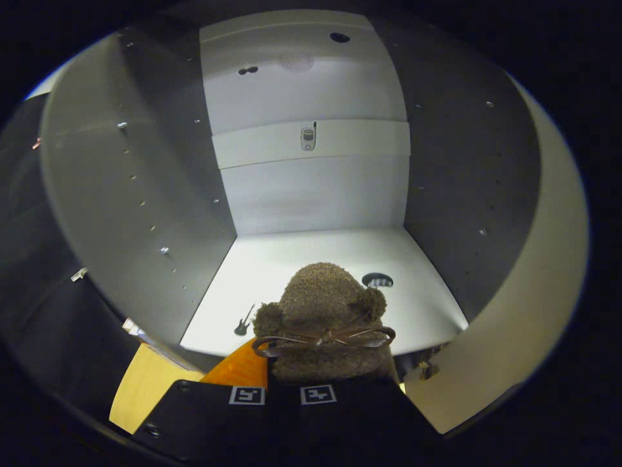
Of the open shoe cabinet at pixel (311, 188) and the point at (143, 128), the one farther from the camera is the open shoe cabinet at pixel (311, 188).
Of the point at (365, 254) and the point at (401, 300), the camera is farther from the point at (365, 254).
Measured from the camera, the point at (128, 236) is 14 centimetres away.
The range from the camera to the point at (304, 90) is 27 centimetres.
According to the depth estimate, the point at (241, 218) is 40 centimetres from the camera.
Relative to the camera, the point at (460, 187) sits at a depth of 21 centimetres.
